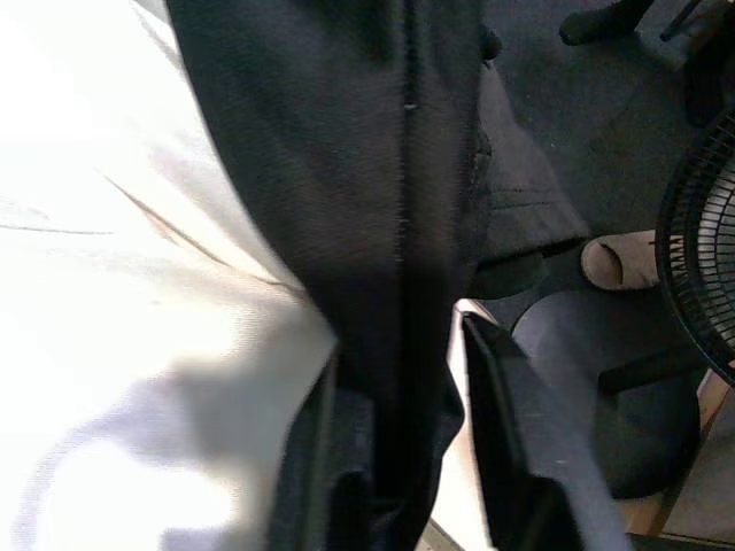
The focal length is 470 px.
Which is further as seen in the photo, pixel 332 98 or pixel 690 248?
pixel 690 248

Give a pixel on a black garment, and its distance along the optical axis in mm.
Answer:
(380, 230), 77 mm

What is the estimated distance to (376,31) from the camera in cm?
8.2

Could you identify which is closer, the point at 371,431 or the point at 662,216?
the point at 371,431

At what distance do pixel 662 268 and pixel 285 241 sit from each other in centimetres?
46.2

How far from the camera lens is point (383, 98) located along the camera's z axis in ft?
0.263

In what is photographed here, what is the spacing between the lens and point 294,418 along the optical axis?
0.074m

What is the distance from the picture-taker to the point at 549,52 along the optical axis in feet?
3.016

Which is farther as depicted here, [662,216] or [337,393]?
[662,216]

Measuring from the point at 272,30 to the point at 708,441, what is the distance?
82.5 centimetres

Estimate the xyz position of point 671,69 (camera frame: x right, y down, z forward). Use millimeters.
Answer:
(638, -419, 952)

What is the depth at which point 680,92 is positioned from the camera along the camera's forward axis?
0.933m

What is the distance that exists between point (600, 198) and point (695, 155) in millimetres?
444

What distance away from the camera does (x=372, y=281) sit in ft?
0.254

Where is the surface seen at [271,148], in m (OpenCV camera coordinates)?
(-0.017, -0.022, 0.084)

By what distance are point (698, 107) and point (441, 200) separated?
109.7 cm

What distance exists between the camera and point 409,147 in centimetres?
8.0

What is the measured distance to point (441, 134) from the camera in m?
0.081
